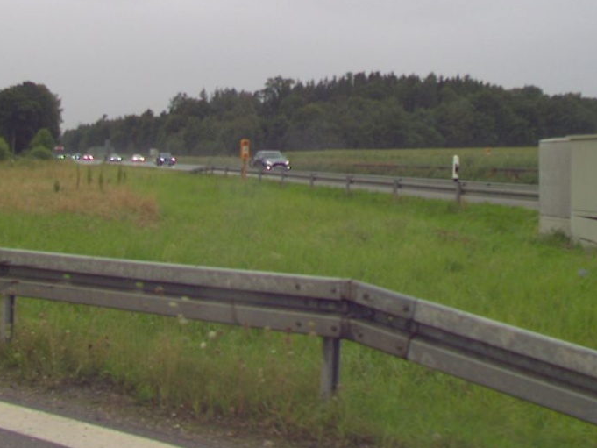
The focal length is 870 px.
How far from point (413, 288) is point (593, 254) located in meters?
3.03

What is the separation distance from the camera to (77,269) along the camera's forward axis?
9.55m

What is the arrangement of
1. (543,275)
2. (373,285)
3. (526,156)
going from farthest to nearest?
(526,156) → (543,275) → (373,285)

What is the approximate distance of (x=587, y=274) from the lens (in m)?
9.84

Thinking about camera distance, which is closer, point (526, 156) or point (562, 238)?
point (562, 238)

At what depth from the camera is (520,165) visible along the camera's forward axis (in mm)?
44483

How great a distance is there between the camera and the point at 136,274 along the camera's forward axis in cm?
968

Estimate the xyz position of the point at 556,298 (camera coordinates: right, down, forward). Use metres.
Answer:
(2.37, 0.66, 8.40)

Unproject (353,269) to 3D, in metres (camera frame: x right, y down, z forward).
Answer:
(0.59, 0.47, 9.75)

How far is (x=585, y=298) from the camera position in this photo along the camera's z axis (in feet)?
27.9

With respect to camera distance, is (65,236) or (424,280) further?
(65,236)

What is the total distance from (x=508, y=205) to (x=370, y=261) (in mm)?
11431

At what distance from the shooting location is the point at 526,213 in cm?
1952

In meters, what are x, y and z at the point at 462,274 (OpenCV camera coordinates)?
(1.84, 0.54, 10.16)

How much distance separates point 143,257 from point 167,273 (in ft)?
4.45

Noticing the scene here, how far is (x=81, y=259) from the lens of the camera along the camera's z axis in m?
9.83

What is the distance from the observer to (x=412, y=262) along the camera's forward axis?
10.6 meters

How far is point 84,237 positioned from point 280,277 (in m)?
4.16

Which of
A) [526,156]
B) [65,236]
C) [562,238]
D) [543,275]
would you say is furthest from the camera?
[526,156]

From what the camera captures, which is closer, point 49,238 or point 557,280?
point 557,280

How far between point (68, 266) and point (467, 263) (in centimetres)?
477

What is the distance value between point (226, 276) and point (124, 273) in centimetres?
119

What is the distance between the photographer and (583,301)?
27.6 feet
